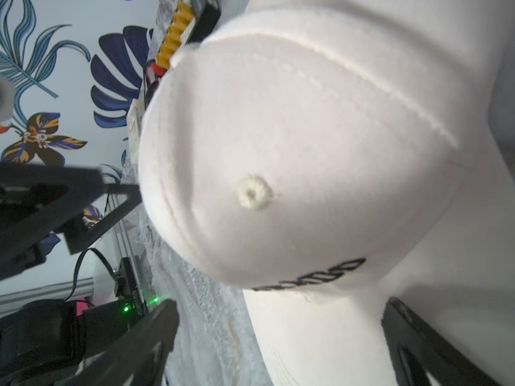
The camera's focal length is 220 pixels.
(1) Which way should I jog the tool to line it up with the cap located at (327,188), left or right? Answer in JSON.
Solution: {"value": "right"}
